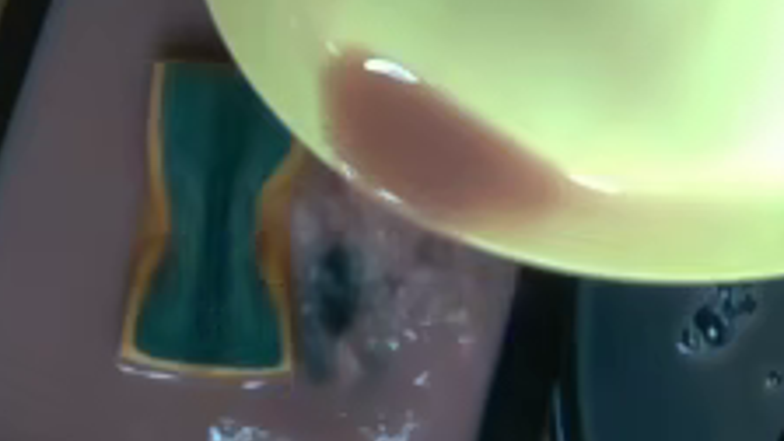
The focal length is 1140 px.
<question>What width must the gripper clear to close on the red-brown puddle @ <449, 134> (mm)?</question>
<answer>22</answer>
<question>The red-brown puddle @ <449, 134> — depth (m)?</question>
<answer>0.237</answer>
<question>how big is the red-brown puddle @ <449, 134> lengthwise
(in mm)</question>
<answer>51</answer>
